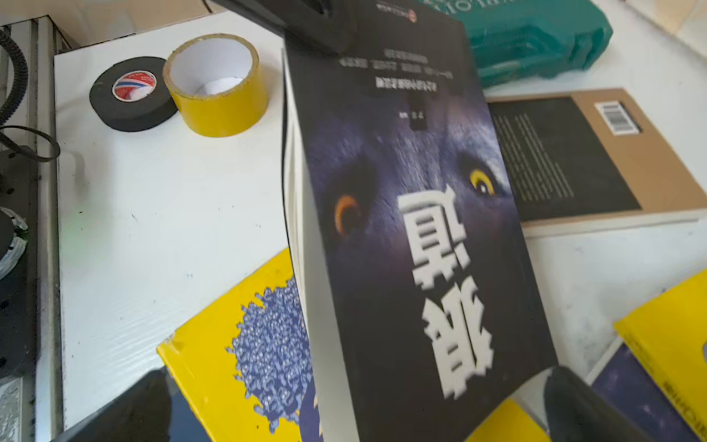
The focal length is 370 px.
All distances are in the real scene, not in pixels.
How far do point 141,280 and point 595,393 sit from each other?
31.0 cm

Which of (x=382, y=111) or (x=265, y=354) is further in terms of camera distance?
(x=265, y=354)

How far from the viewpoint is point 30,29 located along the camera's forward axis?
17.69 inches

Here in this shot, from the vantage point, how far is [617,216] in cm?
31.2

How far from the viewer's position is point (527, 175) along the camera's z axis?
33.0 centimetres

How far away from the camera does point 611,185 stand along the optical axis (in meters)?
0.325

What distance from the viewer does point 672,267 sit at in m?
0.310

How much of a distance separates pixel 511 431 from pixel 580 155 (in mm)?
230

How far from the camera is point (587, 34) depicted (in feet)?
1.222

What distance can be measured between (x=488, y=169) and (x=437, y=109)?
5.7 cm

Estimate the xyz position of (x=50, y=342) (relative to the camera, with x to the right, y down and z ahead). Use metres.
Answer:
(-0.222, 0.081, 0.280)

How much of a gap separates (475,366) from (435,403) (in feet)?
0.116

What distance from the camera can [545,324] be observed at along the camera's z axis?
0.266 metres

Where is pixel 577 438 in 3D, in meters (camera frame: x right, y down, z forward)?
(0.049, 0.044, 0.087)

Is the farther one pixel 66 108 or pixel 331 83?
pixel 66 108

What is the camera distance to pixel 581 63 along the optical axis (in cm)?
40.0

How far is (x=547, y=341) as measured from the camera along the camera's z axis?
262 mm

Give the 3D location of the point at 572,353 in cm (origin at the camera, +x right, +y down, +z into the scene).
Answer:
(15.7, 8.7, 28.0)

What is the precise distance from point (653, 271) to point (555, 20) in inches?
9.78

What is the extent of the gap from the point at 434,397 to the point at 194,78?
0.358 m

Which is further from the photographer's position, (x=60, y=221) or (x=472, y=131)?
(x=60, y=221)

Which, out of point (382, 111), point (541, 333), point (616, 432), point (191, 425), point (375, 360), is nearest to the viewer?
point (616, 432)

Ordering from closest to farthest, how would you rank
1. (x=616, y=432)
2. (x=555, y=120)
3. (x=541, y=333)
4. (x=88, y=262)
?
(x=616, y=432) → (x=541, y=333) → (x=88, y=262) → (x=555, y=120)
